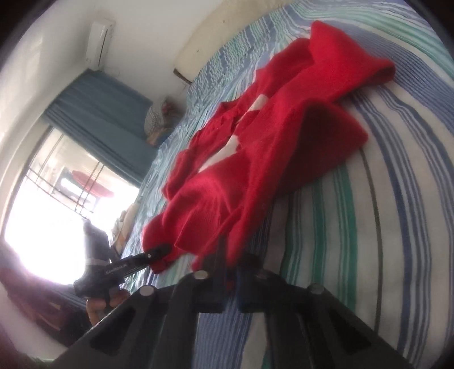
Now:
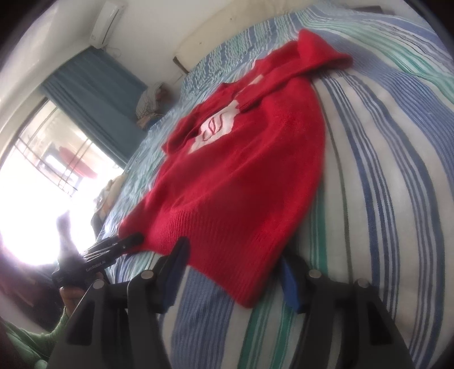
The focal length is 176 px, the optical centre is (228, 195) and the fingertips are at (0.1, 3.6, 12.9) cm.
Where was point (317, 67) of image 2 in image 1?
[354, 88]
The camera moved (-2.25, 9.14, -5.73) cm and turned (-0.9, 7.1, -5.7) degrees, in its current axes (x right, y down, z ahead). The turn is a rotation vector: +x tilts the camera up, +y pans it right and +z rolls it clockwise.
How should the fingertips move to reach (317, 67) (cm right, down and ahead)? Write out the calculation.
Match in image 1: (354, 88)
Lens distortion: too large to triangulate
Depth by eye ≈ 16.7 cm
Right of the camera ≈ 12.0 cm
Down from the camera ≈ -17.3 cm
Offset = (right, down, depth) - fingertips = (12.0, -17.3, 16.7) - (0.1, 3.6, 12.9) = (11.9, -20.9, 3.8) cm
Would the fingertips close on that exact spot? no
